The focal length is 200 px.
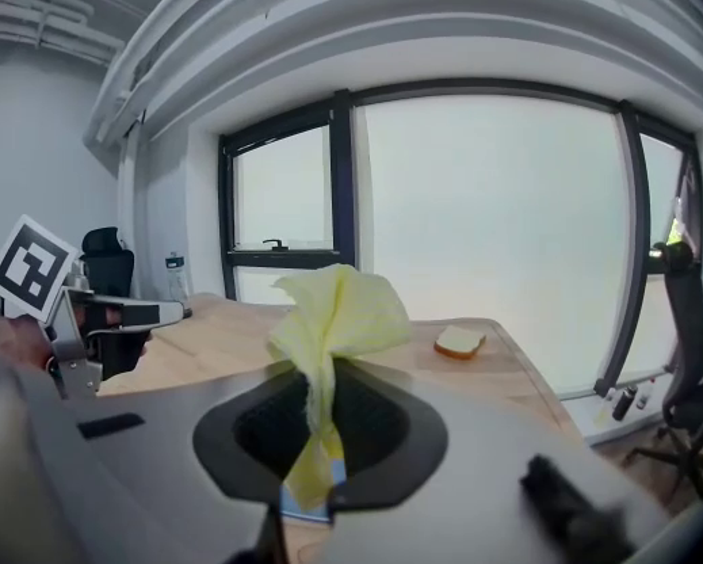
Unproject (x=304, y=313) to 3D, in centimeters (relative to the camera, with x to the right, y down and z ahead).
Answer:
(-2.4, 1.6, 10.1)

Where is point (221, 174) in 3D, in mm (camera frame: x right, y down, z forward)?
(-906, -748, 1137)

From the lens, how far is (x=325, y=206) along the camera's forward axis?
1074 millimetres

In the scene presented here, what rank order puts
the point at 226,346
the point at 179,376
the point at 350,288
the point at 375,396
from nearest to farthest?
the point at 375,396
the point at 350,288
the point at 179,376
the point at 226,346

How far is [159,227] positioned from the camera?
1103mm

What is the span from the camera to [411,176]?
3.002 feet

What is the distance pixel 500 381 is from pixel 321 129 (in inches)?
50.96

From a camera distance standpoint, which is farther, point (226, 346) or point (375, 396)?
point (226, 346)

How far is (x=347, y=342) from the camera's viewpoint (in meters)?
0.104

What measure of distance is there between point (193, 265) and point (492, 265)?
1.671 m

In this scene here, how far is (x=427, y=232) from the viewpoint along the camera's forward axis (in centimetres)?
95.5

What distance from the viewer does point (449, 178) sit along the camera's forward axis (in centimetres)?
86.6

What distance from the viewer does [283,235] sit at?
119.7cm

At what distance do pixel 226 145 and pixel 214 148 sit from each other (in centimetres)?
9.5

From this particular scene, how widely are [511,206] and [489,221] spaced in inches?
5.23

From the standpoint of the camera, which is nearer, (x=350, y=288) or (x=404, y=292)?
(x=350, y=288)

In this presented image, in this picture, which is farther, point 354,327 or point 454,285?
point 454,285

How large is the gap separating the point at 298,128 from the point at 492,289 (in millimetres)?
1348

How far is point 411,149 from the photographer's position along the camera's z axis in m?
0.882

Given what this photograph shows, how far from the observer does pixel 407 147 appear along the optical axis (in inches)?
34.78

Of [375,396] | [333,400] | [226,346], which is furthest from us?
[226,346]

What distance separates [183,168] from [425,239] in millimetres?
1506

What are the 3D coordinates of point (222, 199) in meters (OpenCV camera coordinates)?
(-0.894, -0.563, 1.183)
